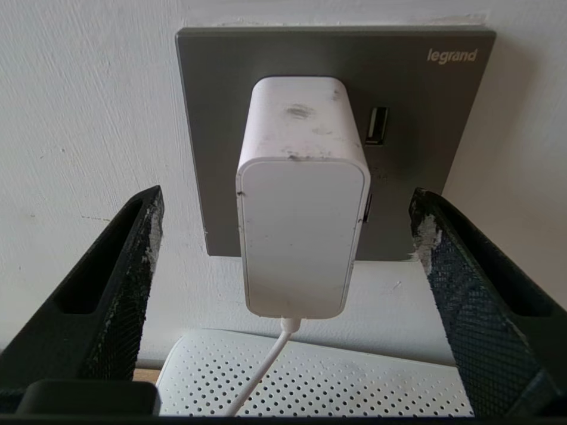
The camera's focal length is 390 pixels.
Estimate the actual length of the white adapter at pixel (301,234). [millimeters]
Approx. 68 mm
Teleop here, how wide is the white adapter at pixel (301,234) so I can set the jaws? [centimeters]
Approx. 2.8 cm
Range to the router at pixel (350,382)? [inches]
Approx. 8.0 in
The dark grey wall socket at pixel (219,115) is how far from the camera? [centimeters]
Approx. 11.6 cm
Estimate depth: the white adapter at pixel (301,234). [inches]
Approx. 3.6 in
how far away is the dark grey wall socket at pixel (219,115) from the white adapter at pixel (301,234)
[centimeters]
Approx. 4.8 cm
